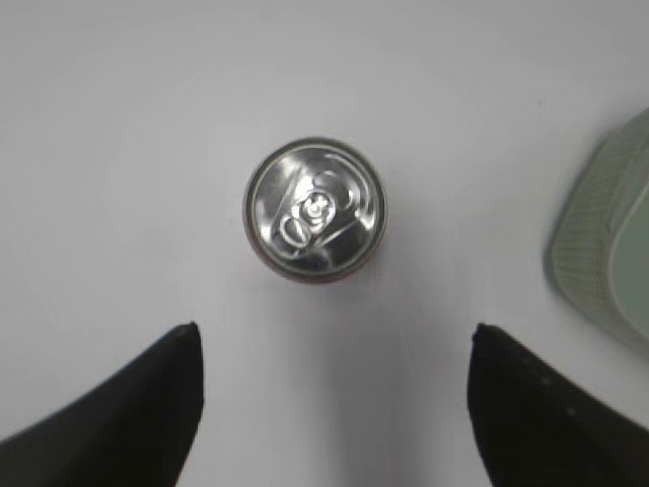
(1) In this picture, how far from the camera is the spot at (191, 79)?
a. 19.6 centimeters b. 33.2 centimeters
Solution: b
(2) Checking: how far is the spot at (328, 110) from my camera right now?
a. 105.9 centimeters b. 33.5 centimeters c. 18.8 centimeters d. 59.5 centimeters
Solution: b
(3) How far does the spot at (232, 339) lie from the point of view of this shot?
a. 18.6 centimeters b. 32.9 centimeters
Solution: b
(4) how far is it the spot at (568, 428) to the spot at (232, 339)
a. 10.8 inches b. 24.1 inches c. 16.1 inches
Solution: a
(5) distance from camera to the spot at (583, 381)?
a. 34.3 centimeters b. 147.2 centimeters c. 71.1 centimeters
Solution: a
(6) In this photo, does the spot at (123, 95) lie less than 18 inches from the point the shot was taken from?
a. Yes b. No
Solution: a
